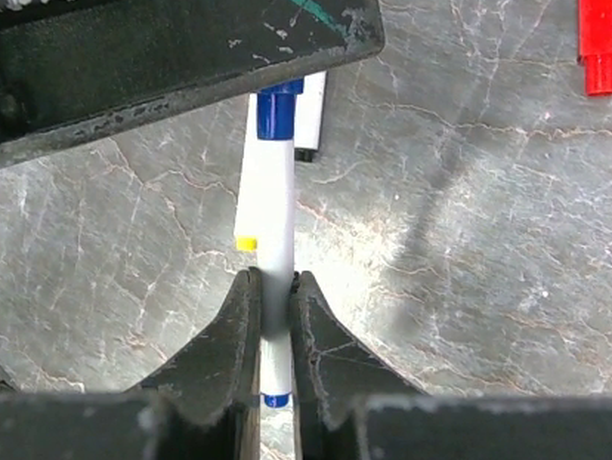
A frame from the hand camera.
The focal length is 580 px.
Question: What's farther from the viewpoint: point x=475, y=144 or point x=155, y=352?
(A) point x=475, y=144
(B) point x=155, y=352
Answer: (B)

Question: how far apart point x=540, y=28 and point x=475, y=144
(A) 1.7 inches
(B) 0.8 inches
Answer: (A)

Question: Give me the depth of point x=540, y=28.
(A) 13.9 inches
(B) 7.4 inches
Answer: (B)

